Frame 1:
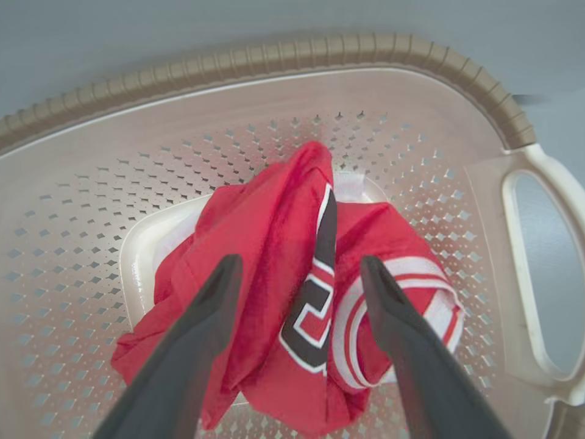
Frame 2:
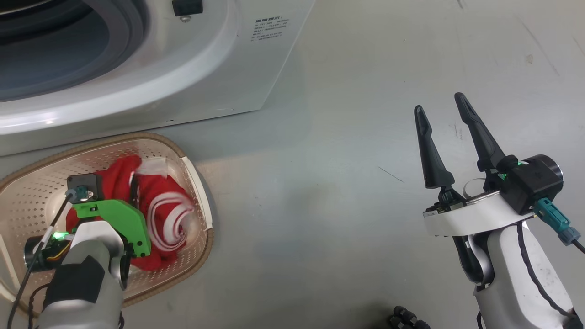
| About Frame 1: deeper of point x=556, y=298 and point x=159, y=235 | point x=556, y=298 |
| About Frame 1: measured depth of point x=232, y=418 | 210 mm |
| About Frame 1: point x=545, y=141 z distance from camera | 298 mm |
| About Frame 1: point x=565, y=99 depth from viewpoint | 302 mm |
